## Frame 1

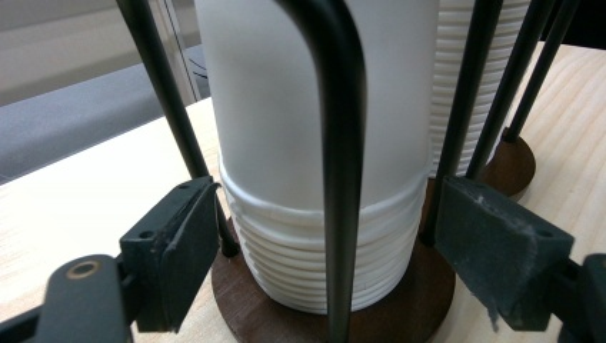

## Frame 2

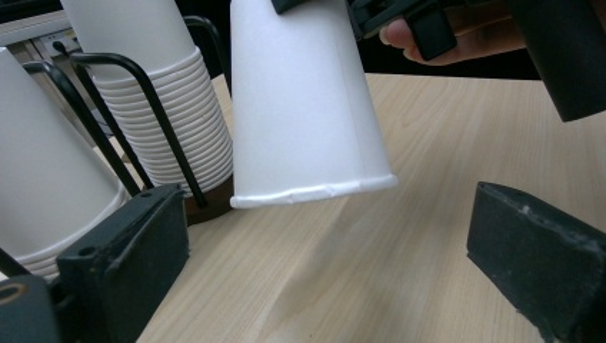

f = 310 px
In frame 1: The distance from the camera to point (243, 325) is 11.6 cm.
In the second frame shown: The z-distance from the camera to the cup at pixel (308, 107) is 11.6 cm.
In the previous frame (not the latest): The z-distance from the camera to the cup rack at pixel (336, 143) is 4.6 cm.
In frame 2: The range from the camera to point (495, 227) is 8.0 cm.
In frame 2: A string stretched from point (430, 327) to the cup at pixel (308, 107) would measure 12.4 cm.
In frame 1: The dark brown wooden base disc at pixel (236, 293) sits 12.7 cm from the camera.
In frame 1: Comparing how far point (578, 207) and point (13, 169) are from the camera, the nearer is point (578, 207).
